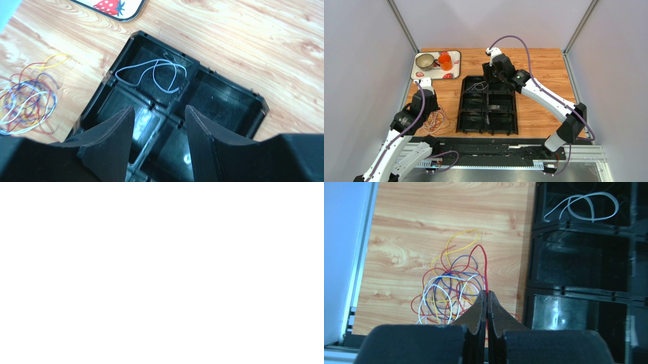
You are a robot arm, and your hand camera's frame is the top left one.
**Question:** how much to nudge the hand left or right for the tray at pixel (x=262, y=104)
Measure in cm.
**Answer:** 19.4 cm right

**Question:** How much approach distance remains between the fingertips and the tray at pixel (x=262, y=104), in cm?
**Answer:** 9.2 cm

